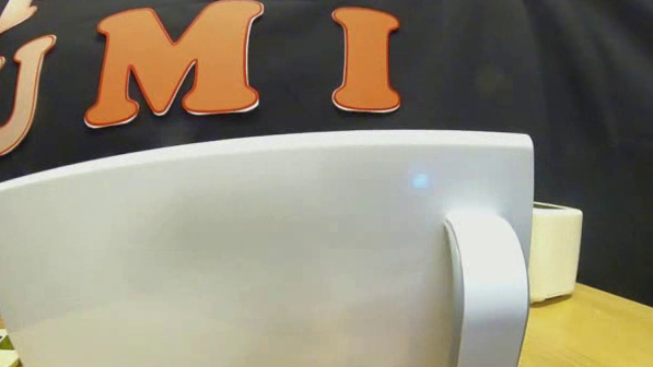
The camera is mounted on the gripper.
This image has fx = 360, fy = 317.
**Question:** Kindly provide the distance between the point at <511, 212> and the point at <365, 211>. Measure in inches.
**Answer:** roughly 2.1 inches

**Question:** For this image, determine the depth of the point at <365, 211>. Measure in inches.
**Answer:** roughly 4.7 inches

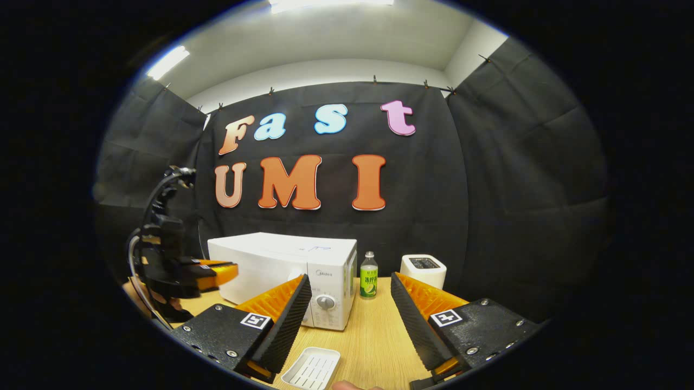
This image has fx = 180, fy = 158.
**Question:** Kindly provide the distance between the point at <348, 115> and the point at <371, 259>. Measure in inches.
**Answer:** roughly 31.5 inches

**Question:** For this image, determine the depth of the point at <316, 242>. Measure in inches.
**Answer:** roughly 20.2 inches

